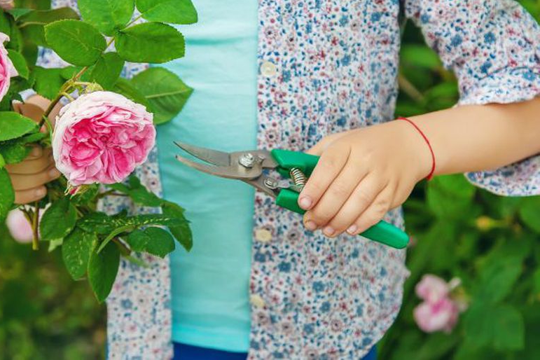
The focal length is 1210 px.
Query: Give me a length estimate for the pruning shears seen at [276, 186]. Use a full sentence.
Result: Tip to tip, the pruning shears seen at [276, 186] measures about 18.7 centimeters.
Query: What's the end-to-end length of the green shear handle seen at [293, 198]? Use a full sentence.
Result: The longest measurement of the green shear handle seen at [293, 198] is around 11.8 centimeters.
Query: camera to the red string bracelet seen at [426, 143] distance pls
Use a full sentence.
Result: Along the camera's viewing axis, the red string bracelet seen at [426, 143] is 91.2 centimeters out.
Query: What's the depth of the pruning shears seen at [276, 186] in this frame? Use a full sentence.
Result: Relative to the camera, the pruning shears seen at [276, 186] sits at a depth of 89.9 centimeters.
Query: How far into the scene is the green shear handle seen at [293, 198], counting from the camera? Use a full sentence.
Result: Along the camera's viewing axis, the green shear handle seen at [293, 198] is 87.2 centimeters out.
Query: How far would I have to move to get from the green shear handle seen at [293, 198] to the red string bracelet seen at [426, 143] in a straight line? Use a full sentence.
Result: The 3D distance between the green shear handle seen at [293, 198] and the red string bracelet seen at [426, 143] comes to 12.0 centimeters.
